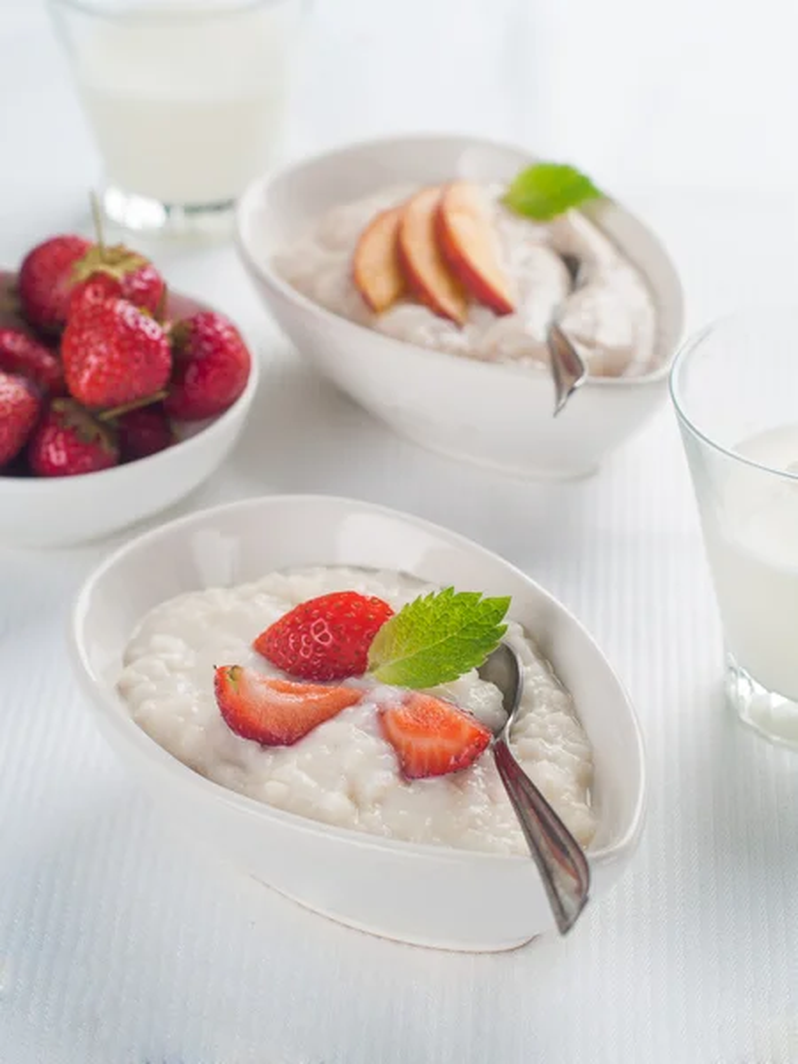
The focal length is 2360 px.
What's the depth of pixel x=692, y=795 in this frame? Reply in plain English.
From the lens, pixel x=692, y=795 is about 644 mm away.
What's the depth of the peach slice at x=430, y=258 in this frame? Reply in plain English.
From the lens, the peach slice at x=430, y=258 is about 798 mm away.
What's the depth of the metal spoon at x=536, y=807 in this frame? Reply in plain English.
From the lens, the metal spoon at x=536, y=807 is about 562 mm away.
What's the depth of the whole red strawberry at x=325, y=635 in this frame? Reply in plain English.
From the lens, the whole red strawberry at x=325, y=635 is about 608 mm away.
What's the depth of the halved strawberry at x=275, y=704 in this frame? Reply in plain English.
From the lens, the halved strawberry at x=275, y=704 is about 589 mm away.
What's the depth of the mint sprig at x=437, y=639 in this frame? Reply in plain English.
From the lens, the mint sprig at x=437, y=639 is about 597 mm away.
